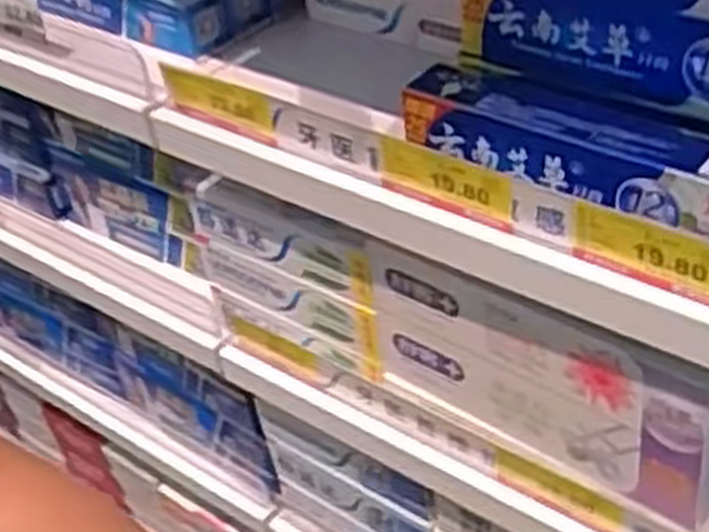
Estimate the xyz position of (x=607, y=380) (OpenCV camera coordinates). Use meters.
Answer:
(0.146, 0.066, 0.590)

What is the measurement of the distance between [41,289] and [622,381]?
0.705 metres

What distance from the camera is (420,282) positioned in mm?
664

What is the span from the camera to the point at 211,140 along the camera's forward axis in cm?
69.5

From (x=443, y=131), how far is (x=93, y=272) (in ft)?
1.507

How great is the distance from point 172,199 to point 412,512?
0.327 metres

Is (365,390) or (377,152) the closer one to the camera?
(377,152)

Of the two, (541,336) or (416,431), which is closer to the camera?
(541,336)

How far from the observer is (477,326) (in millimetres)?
652

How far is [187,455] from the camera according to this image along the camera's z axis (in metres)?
1.066

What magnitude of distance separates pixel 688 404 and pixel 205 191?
0.389 meters

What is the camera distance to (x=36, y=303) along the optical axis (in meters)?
1.127

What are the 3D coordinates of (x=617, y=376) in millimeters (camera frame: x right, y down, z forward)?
(150, 63, 584)

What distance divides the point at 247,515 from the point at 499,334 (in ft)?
1.575

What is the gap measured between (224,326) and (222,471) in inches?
9.47

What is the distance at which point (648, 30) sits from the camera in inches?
20.49

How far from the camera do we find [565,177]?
21.35 inches

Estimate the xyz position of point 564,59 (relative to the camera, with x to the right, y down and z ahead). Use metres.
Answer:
(0.117, -0.115, 0.566)

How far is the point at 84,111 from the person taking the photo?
0.773m

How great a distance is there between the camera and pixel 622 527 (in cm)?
65.8
